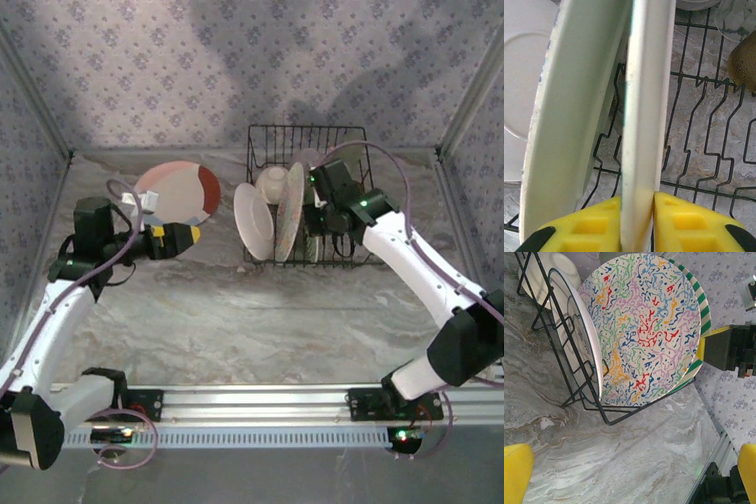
I'm checking: the upright green-edged plate located at (648, 94) further than 1 inch from the camera? Reply YES or NO.
Answer: YES
Distance of point (727, 43) from camera < 30 inches? Reply YES or NO.
Answer: YES
How far away from the viewer does point (743, 126) sit? (Unit: inches)
Answer: 11.2 inches
